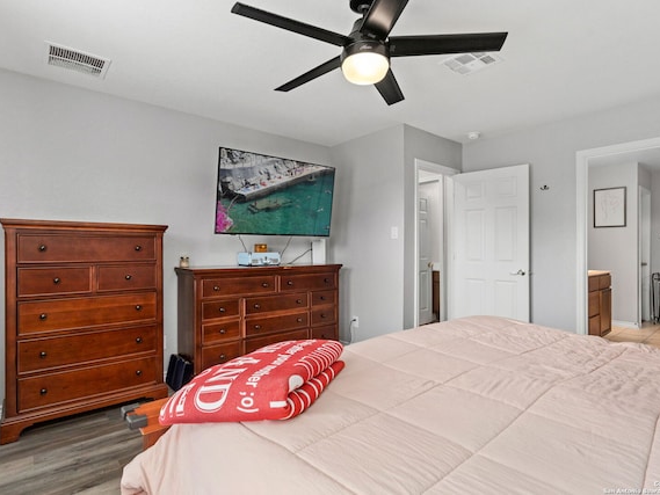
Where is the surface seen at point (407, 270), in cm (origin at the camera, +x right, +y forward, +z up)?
(79, 387, -24)

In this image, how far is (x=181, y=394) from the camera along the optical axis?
1173mm

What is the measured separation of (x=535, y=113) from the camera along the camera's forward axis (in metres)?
3.48

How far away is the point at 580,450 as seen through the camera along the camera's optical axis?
88 cm

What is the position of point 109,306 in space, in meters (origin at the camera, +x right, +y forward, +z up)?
(-1.55, 2.69, -0.42)

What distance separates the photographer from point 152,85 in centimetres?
291

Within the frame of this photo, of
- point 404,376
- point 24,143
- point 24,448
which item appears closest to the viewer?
point 404,376

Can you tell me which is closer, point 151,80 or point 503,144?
point 151,80

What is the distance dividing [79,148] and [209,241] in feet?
4.21

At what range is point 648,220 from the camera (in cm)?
572

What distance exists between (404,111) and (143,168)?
2.37 m

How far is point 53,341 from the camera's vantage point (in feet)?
8.16

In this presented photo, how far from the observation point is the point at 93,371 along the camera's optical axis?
2.62 metres

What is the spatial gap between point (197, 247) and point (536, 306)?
3.41 m

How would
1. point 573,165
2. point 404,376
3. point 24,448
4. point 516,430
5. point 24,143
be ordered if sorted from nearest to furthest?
point 516,430
point 404,376
point 24,448
point 24,143
point 573,165

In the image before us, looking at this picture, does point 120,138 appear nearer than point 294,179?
Yes

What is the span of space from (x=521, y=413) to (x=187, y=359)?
2.80m

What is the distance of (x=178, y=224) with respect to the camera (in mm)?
3502

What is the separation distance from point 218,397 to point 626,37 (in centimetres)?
291

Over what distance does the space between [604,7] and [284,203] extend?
8.95 ft

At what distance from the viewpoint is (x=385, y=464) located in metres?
0.85

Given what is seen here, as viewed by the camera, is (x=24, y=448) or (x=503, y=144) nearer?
(x=24, y=448)

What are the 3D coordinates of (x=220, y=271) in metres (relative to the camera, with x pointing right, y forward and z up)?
(-0.90, 3.16, -0.20)
